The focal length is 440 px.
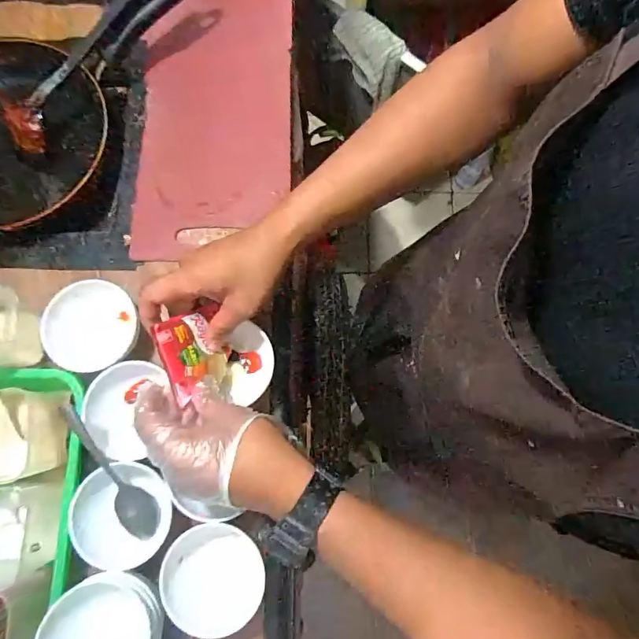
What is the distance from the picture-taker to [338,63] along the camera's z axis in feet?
2.932

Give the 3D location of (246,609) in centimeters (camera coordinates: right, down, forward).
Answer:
(-6.6, 26.2, 39.5)

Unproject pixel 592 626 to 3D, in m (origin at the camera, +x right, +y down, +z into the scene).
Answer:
(0.188, 0.211, 0.301)

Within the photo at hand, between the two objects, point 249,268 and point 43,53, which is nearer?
point 249,268

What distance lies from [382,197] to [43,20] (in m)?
0.525

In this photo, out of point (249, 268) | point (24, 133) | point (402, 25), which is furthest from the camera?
point (402, 25)

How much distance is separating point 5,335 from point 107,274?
0.120 metres

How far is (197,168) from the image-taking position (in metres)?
0.535

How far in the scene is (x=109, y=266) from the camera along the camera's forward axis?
50.3cm

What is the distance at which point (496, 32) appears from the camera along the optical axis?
353 mm

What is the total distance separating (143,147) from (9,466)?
1.199ft

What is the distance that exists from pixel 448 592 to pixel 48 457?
1.263 feet

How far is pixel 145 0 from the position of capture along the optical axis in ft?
1.561

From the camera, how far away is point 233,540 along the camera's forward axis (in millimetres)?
436

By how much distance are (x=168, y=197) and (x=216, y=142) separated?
0.346 ft

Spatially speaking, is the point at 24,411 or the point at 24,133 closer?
the point at 24,411

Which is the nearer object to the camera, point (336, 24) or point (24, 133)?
point (24, 133)

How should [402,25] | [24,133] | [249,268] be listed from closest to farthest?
[249,268]
[24,133]
[402,25]

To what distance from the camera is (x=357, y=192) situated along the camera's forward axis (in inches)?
15.48

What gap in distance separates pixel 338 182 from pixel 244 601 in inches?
15.37

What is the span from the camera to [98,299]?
47.0cm

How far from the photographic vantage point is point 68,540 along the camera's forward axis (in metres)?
0.403

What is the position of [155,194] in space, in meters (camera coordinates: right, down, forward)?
(-0.188, -0.143, 0.501)
